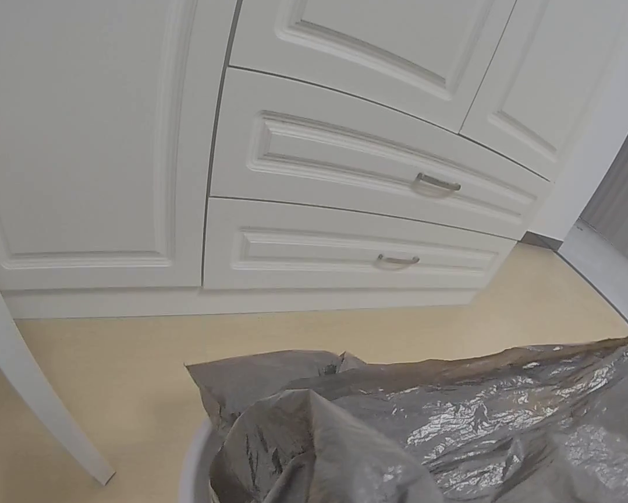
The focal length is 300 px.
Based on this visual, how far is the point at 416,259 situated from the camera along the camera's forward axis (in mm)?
663

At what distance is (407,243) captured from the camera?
0.63 m

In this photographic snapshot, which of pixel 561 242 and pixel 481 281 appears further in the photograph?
pixel 561 242

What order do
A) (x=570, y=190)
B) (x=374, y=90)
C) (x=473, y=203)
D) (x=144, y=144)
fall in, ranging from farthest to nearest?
(x=570, y=190) > (x=473, y=203) > (x=374, y=90) > (x=144, y=144)

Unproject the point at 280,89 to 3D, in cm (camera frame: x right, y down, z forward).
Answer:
(-4.4, -21.8, 38.7)

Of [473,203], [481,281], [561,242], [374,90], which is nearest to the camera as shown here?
[374,90]

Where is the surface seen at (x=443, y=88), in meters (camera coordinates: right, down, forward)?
(0.206, -0.272, 0.449)

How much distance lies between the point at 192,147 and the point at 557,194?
205.0 centimetres

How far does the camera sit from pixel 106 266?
0.45 metres

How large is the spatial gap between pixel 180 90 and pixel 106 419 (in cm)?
47.3

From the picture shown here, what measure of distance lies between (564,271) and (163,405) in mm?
2236

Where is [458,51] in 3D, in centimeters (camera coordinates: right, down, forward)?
(22.4, -32.7, 41.5)

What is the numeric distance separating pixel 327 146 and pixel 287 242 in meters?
0.18

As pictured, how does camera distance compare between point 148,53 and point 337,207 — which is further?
point 337,207

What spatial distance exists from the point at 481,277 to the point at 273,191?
2.191 ft

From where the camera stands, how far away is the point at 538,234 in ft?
5.71

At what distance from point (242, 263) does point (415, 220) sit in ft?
1.15

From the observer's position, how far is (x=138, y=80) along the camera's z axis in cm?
32.2

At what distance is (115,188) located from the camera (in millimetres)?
387

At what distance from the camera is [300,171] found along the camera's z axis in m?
0.47

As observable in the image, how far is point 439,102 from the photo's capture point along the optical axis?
1.516 feet

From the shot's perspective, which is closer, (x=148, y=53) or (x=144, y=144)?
(x=148, y=53)

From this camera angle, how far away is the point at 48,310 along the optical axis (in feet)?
1.47
